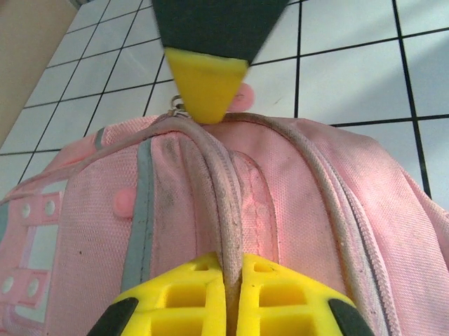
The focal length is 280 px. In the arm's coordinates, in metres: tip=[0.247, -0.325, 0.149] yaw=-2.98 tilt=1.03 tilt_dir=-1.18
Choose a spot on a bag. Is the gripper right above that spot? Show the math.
Bag: pixel (309, 211)
Spot straight below the gripper: (294, 302)
Error right in the picture ≈ 0.029 m
Error up in the picture ≈ 0.021 m
Picture right, in the arm's axes = (cos(yaw), sin(yaw)) = (cos(-2.98), sin(-2.98)) = (-0.987, -0.161)
Picture up, in the arm's axes = (-sin(yaw), cos(yaw)) = (0.161, -0.987)
Move = error right × picture right + error up × picture up = 0.029 × (-0.987, -0.161) + 0.021 × (0.161, -0.987) = (-0.025, -0.025) m
Target = tip + move = (0.247, -0.325) + (-0.025, -0.025) = (0.222, -0.350) m
Length of the move = √((-0.025)² + (-0.025)²) = 0.035 m
Lined up (within 0.02 m)? 0.035 ≥ 0.02, so no
